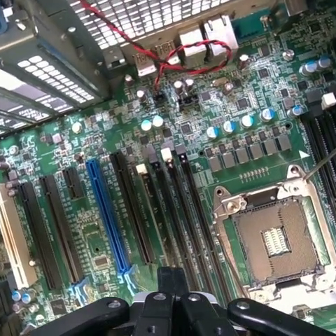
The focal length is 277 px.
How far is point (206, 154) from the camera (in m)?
0.212
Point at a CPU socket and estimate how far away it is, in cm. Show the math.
Location: (274, 237)
Endpoints: (259, 189), (297, 307)
Size in pixels = √((297 − 259)² + (307 − 189)²) = 124 px
Physical size ≈ 8.8 cm
Depth = focal length × physical size / size in pixels = 277 × 8.8 / 124 = 19.7 cm
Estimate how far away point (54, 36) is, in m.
0.133
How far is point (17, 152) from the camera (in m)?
0.231
